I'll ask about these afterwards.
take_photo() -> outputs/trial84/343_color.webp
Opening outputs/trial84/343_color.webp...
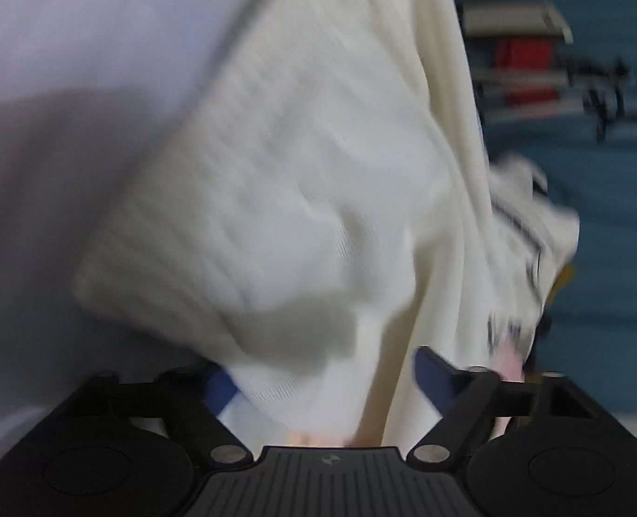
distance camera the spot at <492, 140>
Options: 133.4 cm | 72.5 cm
133.4 cm

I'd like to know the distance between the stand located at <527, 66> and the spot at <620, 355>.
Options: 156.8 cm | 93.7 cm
156.8 cm

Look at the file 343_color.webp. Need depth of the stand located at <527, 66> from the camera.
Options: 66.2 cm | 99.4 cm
99.4 cm

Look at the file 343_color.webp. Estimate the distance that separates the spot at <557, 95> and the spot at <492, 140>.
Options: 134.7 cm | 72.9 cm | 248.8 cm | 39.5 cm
39.5 cm

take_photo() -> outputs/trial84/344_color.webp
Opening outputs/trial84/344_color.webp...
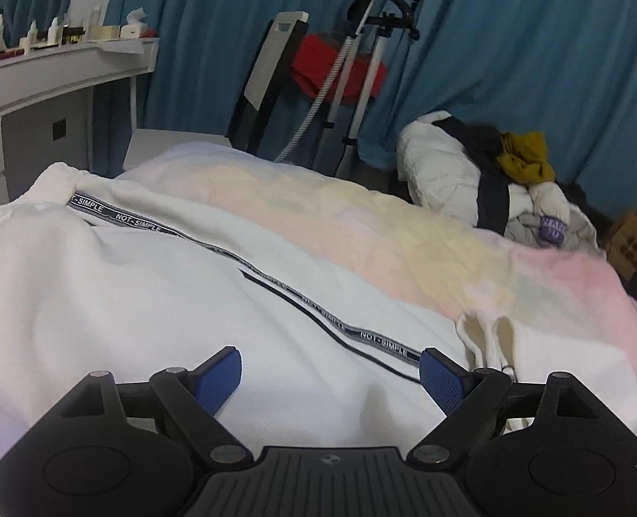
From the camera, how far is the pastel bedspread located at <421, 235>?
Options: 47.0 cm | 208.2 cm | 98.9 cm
47.0 cm

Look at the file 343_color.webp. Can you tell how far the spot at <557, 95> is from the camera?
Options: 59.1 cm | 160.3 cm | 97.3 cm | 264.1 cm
97.3 cm

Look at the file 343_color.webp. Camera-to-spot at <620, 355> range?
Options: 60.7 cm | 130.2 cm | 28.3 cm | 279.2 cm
130.2 cm

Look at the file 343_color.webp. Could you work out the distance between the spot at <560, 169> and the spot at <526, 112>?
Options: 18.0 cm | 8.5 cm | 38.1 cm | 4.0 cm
38.1 cm

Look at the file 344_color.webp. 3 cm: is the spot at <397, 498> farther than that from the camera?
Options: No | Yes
Yes

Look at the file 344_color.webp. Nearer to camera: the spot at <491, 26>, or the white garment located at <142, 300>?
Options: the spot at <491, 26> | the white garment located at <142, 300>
the white garment located at <142, 300>

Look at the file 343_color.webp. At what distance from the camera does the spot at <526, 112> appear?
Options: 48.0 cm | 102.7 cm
102.7 cm

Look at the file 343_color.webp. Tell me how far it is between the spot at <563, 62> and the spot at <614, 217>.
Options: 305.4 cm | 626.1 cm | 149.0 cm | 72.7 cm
72.7 cm

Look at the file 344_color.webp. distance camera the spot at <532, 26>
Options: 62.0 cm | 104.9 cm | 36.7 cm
104.9 cm

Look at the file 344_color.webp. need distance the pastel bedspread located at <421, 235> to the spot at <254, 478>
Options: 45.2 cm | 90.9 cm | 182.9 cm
45.2 cm

